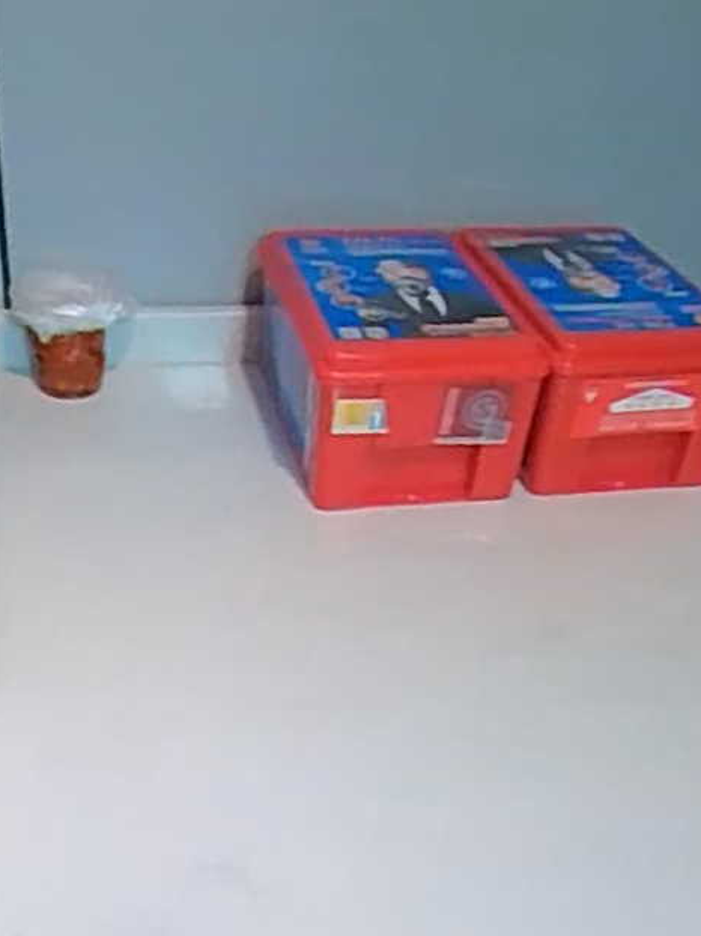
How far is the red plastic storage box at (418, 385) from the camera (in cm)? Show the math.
Endpoints: (264, 369), (547, 369)
Actual span ≈ 19.6 cm
Apparent span = 547 − 264 = 283 px
Focal length ≈ 1060 px
Depth = focal length × actual span ÷ apparent span = 1060 × 19.6 ÷ 283 = 73.4 cm
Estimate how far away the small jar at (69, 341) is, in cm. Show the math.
Endpoints: (67, 269), (67, 399)
Actual span ≈ 9.2 cm
Apparent span = 399 − 269 = 130 px
Depth = focal length × actual span ÷ apparent span = 1060 × 9.2 ÷ 130 = 75.0 cm
